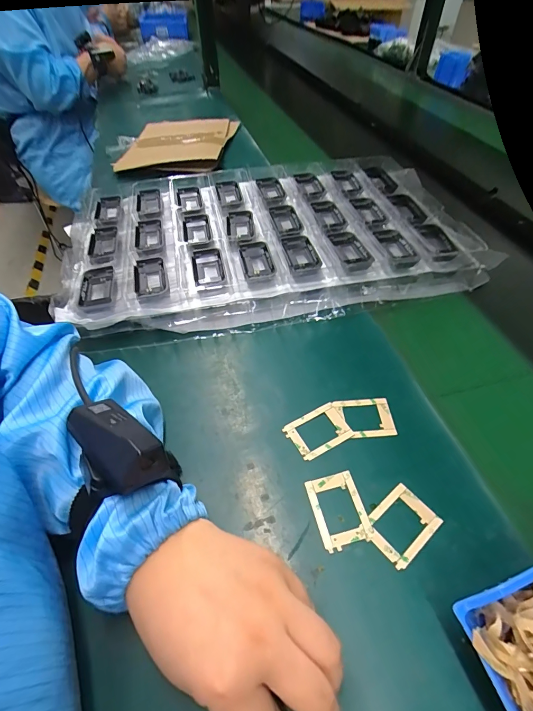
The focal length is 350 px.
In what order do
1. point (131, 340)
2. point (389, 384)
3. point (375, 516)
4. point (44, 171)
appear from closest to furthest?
point (375, 516), point (389, 384), point (131, 340), point (44, 171)

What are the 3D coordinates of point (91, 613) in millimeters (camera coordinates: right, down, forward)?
(-121, 178, 243)

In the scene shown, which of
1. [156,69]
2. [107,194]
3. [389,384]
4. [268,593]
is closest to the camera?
[268,593]

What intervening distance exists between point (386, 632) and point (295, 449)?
140mm

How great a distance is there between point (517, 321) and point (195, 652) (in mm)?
1316

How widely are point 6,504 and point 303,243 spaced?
386 mm

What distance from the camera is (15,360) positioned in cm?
25.7

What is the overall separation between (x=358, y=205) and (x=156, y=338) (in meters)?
0.34

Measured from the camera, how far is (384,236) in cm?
46.5

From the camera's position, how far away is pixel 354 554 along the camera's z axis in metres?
0.26

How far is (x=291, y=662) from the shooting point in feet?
0.59

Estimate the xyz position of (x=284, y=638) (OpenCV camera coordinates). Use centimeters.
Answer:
(0.9, 14.6, 18.2)

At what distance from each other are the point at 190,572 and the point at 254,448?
12.5 cm

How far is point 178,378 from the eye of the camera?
0.38 m

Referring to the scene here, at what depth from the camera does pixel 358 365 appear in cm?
37.4

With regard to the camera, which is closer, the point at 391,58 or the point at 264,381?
the point at 264,381

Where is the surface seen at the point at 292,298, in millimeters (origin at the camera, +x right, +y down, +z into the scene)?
(30, -66, 407)

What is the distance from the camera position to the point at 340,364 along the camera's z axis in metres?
0.37

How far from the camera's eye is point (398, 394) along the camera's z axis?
34.8cm

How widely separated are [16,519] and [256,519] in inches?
6.35

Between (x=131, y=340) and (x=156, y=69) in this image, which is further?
(x=156, y=69)

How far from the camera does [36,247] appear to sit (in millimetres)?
1829

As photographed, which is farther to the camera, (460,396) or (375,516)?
(460,396)
